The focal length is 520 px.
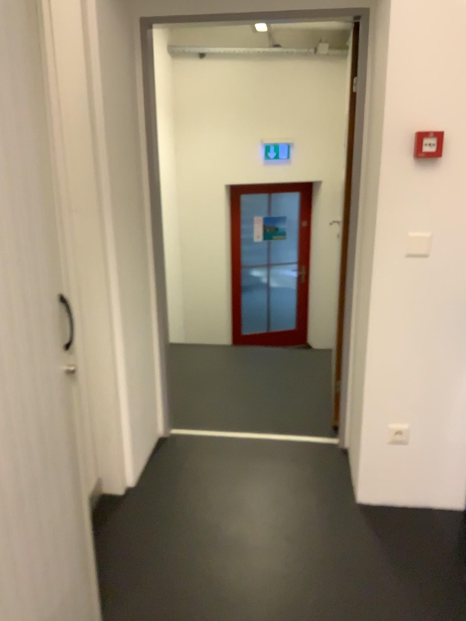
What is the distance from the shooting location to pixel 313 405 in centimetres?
313

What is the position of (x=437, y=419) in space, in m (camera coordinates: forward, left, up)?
(2.13, -0.84, -0.48)

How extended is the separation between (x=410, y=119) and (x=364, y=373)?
3.26 ft

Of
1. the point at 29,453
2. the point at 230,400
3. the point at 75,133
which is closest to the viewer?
the point at 29,453

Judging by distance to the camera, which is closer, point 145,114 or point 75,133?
point 75,133

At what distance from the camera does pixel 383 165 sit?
1.87m

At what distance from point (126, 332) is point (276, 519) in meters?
1.02

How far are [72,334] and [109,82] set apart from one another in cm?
100

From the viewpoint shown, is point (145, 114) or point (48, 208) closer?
point (48, 208)

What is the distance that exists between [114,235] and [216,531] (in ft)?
4.20

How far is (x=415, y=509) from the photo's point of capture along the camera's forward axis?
225 cm

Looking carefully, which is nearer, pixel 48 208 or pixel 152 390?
pixel 48 208

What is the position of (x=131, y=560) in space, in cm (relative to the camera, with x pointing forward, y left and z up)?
(197, 38, -98)

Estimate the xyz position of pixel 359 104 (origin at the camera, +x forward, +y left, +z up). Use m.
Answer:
(2.18, -0.53, 0.84)

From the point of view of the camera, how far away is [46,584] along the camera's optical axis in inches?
50.4

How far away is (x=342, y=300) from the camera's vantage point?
8.54 feet

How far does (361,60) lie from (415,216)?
761mm

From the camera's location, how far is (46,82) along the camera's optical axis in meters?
1.18

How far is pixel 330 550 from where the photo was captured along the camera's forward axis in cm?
201

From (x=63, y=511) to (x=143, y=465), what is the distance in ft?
3.92

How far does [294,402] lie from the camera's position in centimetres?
316

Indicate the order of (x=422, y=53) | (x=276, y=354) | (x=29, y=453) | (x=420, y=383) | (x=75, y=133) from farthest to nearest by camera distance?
(x=276, y=354)
(x=420, y=383)
(x=75, y=133)
(x=422, y=53)
(x=29, y=453)

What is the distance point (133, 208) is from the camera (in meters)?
2.28
